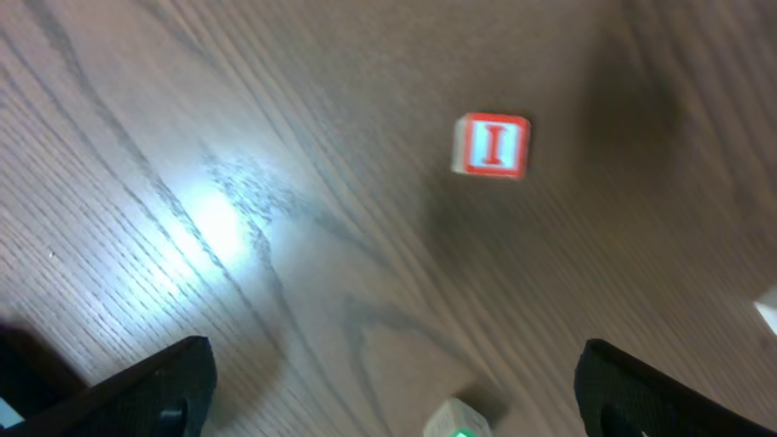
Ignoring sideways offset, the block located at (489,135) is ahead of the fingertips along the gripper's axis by 11.9 centimetres.
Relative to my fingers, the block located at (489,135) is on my right.
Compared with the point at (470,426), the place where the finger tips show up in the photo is higher.
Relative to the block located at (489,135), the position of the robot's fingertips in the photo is lower.
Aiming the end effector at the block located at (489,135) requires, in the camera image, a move up.
